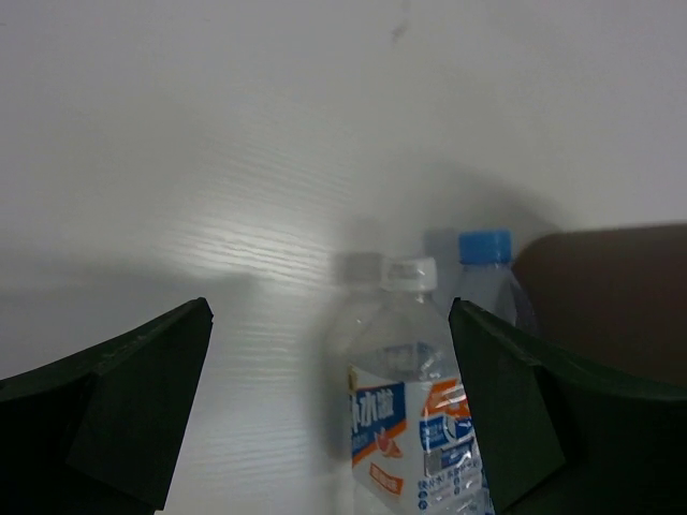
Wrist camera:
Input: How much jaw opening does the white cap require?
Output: Approximately 0.7 inches.
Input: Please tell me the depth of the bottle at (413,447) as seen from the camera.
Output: Approximately 8.1 inches.
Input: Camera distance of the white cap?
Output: Approximately 9.0 inches.
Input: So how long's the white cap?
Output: Approximately 1.2 inches.
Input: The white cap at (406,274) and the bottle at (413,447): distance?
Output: Approximately 3.5 inches.
